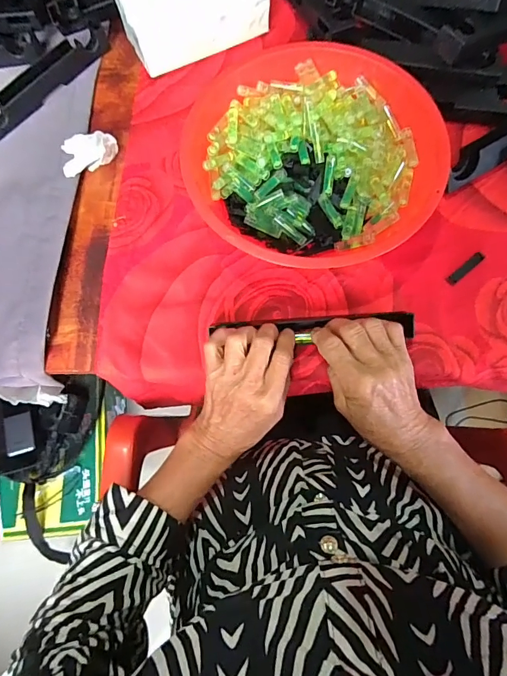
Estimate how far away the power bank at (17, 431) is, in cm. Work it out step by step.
Endpoints: (16, 414), (21, 454)
Real span: about 7.8 cm
Apparent span = sqrt((21 - 16)^2 + (454 - 414)^2) = 40 px
Focal length: about 400 px
Depth = focal length * real span / apparent span = 400 * 7.8 / 40 = 78.0 cm
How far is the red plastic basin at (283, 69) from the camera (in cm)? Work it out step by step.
Endpoints: (180, 158), (452, 159)
Real span: about 28.6 cm
Apparent span = sqrt((452 - 180)^2 + (159 - 158)^2) = 272 px
Depth = focal length * real span / apparent span = 400 * 28.6 / 272 = 42.1 cm
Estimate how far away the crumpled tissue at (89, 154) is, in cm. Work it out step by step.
Endpoints: (61, 148), (118, 148)
Real span: about 6.5 cm
Apparent span = 118 - 61 = 57 px
Depth = focal length * real span / apparent span = 400 * 6.5 / 57 = 45.6 cm
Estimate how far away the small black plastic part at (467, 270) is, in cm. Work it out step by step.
Endpoints: (448, 284), (483, 253)
Real span: about 4.9 cm
Apparent span = sqrt((483 - 448)^2 + (284 - 253)^2) = 47 px
Depth = focal length * real span / apparent span = 400 * 4.9 / 47 = 41.7 cm
